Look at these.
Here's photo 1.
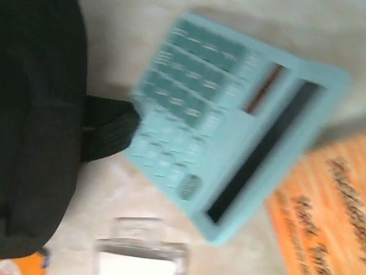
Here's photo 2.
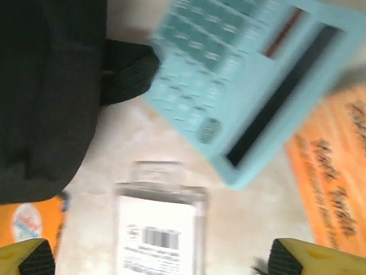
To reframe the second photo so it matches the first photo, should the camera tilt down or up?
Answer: Up.
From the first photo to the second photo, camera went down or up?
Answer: Down.
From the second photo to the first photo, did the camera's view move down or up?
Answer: Up.
